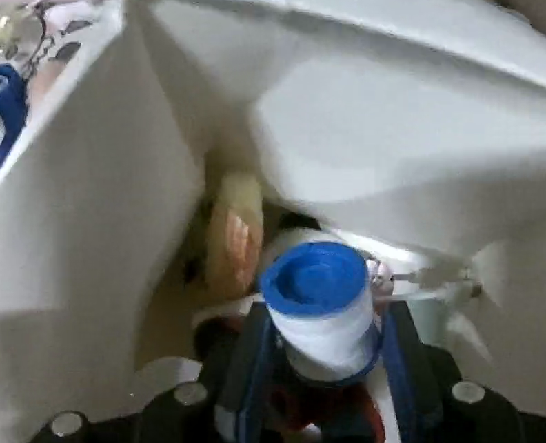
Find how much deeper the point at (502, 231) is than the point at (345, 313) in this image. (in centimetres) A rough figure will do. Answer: approximately 4 cm
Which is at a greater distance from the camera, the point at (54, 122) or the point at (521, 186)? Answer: the point at (521, 186)
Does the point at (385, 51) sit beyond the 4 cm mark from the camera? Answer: yes
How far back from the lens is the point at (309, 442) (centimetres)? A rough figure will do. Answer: approximately 14 cm
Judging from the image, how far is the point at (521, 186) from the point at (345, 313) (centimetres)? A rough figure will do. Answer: approximately 7 cm
